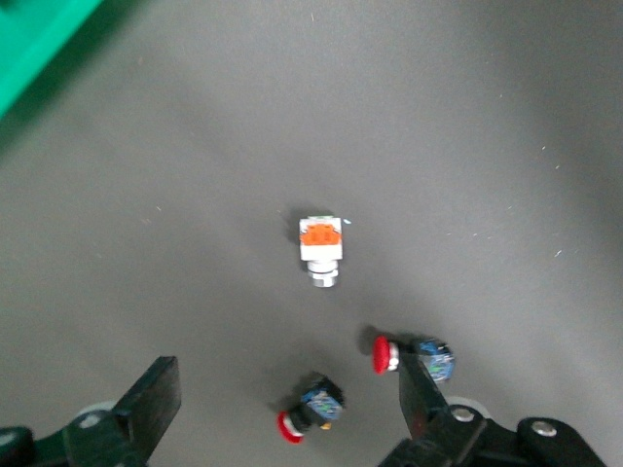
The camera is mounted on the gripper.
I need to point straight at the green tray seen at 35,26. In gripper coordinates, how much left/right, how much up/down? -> 22.4 cm to the left, 22.5 cm up.
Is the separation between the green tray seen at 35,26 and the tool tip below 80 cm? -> Yes.
